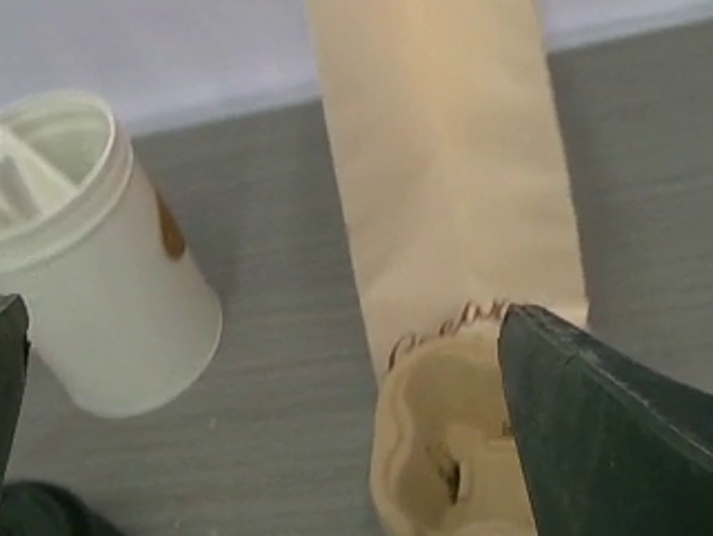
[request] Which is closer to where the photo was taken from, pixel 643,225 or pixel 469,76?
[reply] pixel 469,76
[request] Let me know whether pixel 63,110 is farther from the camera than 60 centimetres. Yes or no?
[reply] No.
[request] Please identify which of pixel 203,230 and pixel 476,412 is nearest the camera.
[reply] pixel 476,412
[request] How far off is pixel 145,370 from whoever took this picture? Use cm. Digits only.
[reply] 47.2
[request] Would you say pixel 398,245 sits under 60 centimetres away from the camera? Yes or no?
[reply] Yes.
